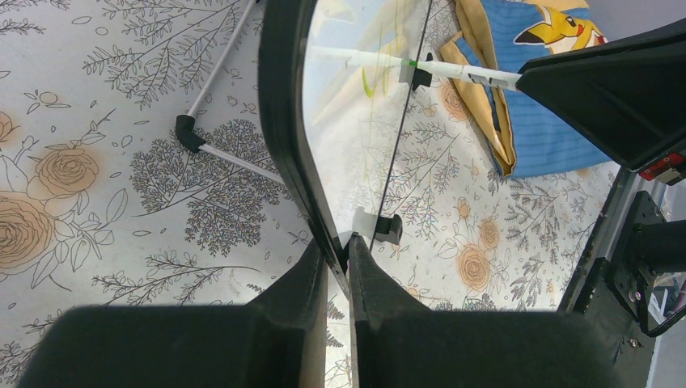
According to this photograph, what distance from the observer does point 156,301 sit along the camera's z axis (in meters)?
0.194

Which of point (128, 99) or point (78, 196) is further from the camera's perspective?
point (128, 99)

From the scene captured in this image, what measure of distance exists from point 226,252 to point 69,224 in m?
0.083

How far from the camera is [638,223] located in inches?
18.12

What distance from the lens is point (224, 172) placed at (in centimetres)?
23.1

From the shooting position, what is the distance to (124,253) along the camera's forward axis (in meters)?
0.192

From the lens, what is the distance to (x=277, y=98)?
0.063m

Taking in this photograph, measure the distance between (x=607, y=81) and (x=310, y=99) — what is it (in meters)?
0.189

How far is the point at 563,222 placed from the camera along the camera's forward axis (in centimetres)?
40.2

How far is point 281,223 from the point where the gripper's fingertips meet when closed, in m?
0.100

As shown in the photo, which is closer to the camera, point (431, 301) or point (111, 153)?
point (111, 153)

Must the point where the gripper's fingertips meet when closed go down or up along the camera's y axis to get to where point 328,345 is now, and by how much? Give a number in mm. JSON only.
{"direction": "down", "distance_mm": 81}

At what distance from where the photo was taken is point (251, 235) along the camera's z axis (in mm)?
228

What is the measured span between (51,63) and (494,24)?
0.418 meters

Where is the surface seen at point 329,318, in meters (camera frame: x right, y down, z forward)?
(-0.010, 0.083, 0.239)

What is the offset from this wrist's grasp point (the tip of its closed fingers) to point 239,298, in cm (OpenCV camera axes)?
(-6.3, 4.4, 6.5)

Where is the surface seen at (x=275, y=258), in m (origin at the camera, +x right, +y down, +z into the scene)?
(-0.046, 0.041, 0.232)

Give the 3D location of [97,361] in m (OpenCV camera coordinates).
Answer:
(-0.022, 0.015, 0.030)

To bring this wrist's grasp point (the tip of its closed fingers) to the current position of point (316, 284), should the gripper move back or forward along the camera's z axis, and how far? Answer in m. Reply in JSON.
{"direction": "back", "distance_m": 0.059}

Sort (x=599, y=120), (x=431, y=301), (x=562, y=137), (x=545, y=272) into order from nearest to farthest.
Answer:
(x=599, y=120) → (x=431, y=301) → (x=545, y=272) → (x=562, y=137)

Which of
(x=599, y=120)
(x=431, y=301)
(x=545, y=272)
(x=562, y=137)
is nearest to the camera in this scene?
(x=599, y=120)

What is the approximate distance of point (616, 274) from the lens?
1.338ft

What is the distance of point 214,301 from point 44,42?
7.11 inches

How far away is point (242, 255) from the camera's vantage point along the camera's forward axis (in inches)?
8.75

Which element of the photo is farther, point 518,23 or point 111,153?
point 518,23

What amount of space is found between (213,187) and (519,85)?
20.0 centimetres

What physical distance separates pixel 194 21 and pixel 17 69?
108 mm
